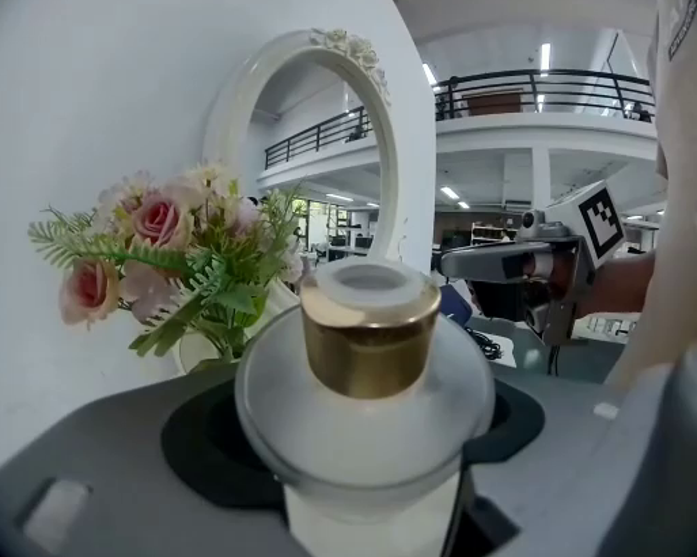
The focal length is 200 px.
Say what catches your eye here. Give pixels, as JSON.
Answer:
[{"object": "small container", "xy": [367, 355]}]

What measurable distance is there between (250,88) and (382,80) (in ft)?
1.285

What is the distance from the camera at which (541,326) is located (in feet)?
0.516

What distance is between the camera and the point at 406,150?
611mm

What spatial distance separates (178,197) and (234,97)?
23.5cm

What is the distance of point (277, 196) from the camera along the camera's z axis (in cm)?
16.5

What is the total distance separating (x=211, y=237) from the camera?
0.433 feet

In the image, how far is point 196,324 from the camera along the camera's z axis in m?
0.148

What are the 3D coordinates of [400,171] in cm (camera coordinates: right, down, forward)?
(15.9, -32.9, 57.0)

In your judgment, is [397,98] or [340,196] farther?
[340,196]

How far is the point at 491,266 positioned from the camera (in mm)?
156

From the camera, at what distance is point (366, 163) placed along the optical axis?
3.275m

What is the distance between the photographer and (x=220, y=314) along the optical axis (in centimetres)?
17.6

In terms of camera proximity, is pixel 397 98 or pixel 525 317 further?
pixel 397 98

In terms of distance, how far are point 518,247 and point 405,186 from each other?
1.819 feet

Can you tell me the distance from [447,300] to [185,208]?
126.3cm

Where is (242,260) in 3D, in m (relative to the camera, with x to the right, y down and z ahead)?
(-0.089, -0.014, 0.161)

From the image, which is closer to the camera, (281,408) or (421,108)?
(281,408)
